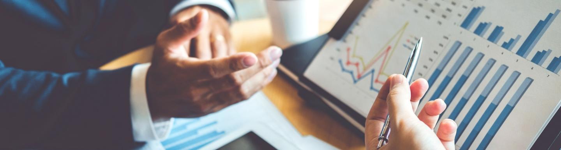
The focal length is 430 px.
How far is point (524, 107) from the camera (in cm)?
40.0
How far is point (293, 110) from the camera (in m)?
0.559
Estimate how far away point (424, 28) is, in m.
0.478
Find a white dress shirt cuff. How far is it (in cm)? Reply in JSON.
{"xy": [143, 110], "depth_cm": 53.6}
